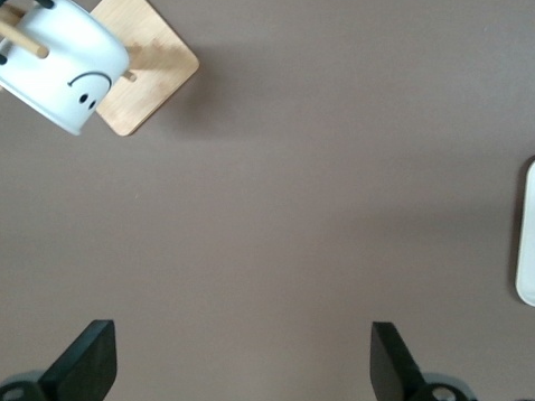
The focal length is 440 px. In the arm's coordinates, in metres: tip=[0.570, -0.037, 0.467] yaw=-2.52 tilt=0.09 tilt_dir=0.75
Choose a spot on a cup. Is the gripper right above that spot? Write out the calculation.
Cup: at (64, 85)
Spot straight below the gripper: (292, 190)
Offset right in the image: about -0.167 m
Offset up in the image: about 0.121 m
Image right, in the arm's axes = (cos(yaw), sin(yaw)) = (cos(-2.52), sin(-2.52)) = (-0.813, -0.582)
Image up, in the arm's axes = (-sin(yaw), cos(yaw)) = (0.582, -0.813)
Move = offset right * image right + offset up * image up = -0.167 * (-0.813, -0.582) + 0.121 * (0.582, -0.813) = (0.206, -0.001) m
New position = tip + move = (0.570, -0.037) + (0.206, -0.001) = (0.776, -0.038) m
Distance to move = sqrt(0.206^2 + (-0.001)^2) = 0.206 m
Lined up (within 0.02 m)? 0.206 >= 0.02, so no
